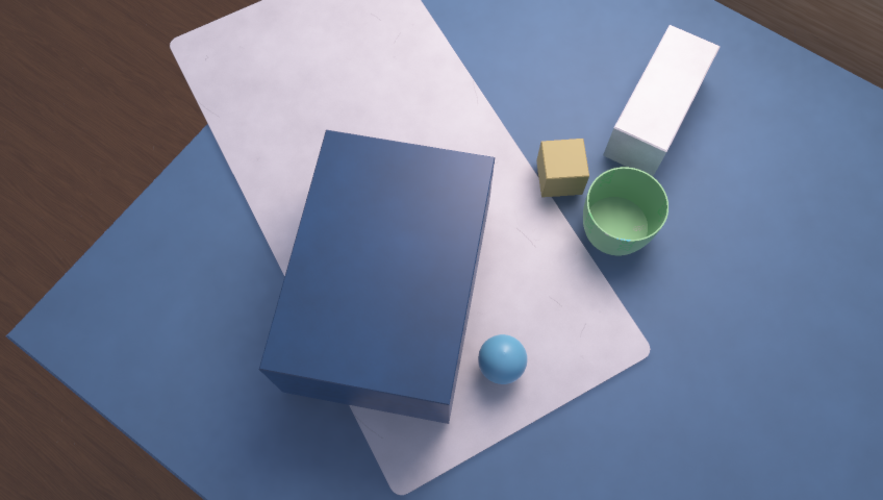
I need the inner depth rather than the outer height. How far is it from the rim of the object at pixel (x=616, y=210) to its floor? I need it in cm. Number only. 4.6
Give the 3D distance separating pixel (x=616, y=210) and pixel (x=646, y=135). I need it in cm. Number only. 7.2
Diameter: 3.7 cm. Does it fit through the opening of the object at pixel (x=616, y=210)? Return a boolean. True
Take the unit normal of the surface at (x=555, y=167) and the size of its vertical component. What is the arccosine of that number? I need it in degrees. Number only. 0
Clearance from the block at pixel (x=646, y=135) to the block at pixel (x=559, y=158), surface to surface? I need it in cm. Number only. 2.5
